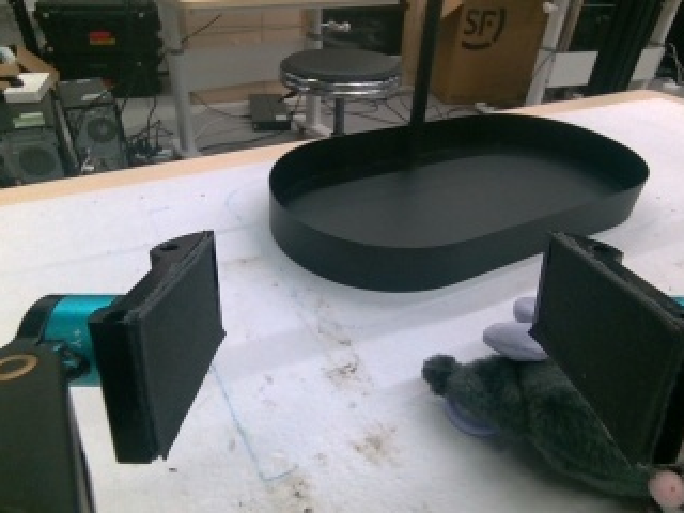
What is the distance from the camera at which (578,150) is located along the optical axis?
0.407 metres

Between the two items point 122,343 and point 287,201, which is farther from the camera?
point 287,201

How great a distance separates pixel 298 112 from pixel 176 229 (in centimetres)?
200.3

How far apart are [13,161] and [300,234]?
4.202 feet

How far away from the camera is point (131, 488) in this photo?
0.542 ft

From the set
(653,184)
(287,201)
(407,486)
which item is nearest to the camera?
(407,486)

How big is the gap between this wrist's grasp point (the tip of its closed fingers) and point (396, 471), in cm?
9.6

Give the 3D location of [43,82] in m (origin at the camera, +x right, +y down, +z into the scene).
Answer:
(-0.914, -0.534, 1.402)

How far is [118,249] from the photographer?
282 mm

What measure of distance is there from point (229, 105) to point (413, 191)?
7.396 ft

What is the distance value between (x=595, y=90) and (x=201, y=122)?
166.7 cm

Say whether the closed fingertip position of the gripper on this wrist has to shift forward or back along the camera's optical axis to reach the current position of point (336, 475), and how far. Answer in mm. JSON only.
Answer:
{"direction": "forward", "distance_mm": 59}

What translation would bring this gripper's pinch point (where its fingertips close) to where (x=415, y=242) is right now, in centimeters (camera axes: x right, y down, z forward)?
(3.9, -1.6, 18.8)

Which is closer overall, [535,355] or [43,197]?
[535,355]

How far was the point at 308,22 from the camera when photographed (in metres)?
1.925

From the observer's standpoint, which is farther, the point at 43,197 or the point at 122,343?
the point at 43,197

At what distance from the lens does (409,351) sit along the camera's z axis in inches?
8.84

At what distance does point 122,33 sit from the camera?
2305 mm

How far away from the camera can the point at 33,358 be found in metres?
0.065

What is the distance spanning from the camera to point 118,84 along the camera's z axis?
95.75 inches

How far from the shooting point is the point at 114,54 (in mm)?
2349

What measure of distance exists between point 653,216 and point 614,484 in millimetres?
259

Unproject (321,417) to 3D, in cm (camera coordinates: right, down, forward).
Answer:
(-0.8, 6.7, 19.2)

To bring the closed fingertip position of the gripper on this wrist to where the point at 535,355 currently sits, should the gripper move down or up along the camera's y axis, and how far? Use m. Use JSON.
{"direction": "down", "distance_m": 0.029}

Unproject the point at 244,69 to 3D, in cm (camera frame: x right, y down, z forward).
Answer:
(-39.5, -75.9, 187.4)

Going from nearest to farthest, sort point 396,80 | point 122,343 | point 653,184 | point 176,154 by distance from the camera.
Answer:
point 122,343 → point 653,184 → point 396,80 → point 176,154

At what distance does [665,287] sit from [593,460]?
0.174 m
